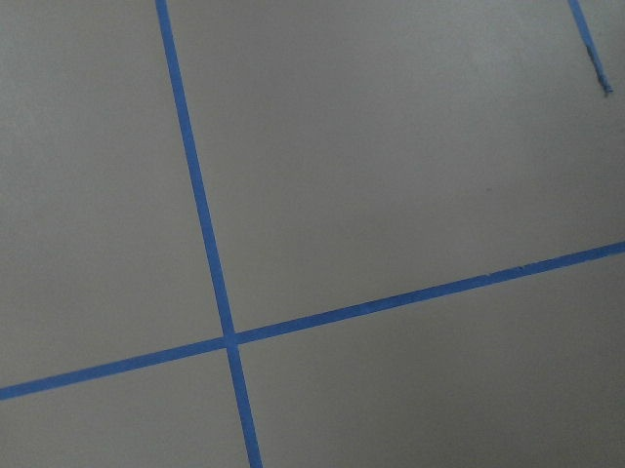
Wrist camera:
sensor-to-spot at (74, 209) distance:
40.3 cm.
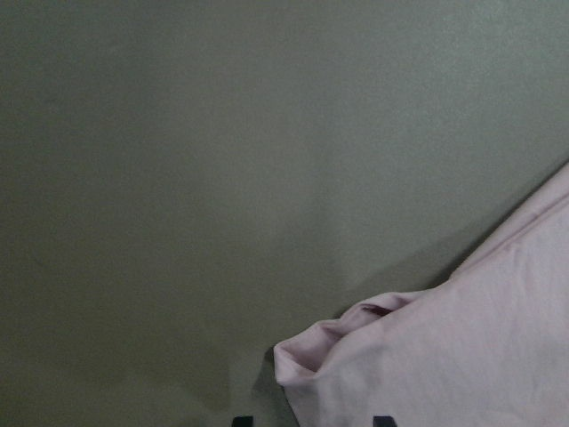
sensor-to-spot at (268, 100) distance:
18.4 cm.
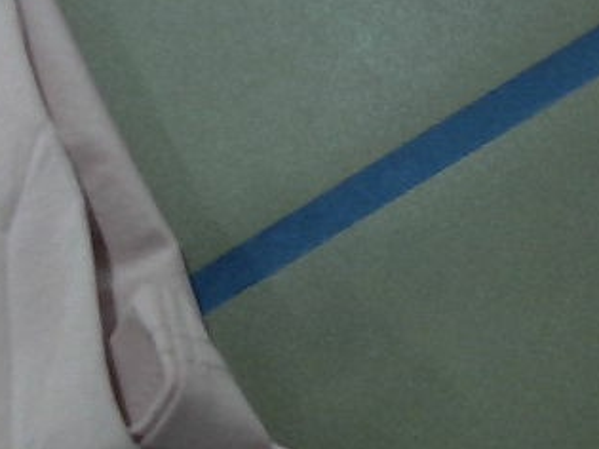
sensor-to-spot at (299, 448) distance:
18.3 cm.
